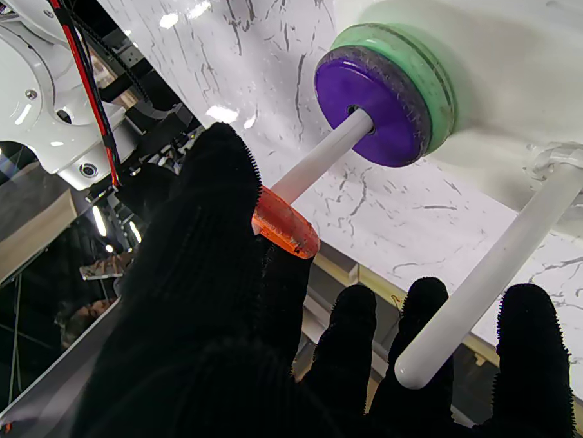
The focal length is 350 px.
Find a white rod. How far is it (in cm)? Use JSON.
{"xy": [463, 309], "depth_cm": 9.9}
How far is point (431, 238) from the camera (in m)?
0.33
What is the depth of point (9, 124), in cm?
25.8
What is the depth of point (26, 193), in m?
2.08
